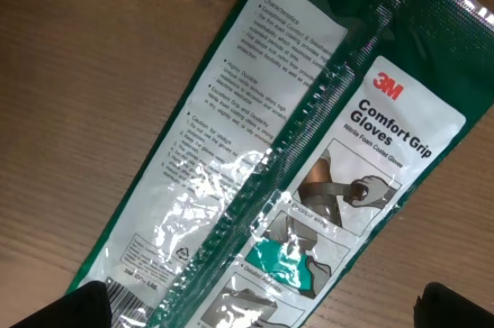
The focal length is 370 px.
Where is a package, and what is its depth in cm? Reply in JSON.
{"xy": [361, 62], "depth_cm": 17.9}
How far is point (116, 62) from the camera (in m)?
0.197
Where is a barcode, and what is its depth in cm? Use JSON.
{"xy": [131, 311], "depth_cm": 22.4}
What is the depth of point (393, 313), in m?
0.235
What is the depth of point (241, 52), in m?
0.182
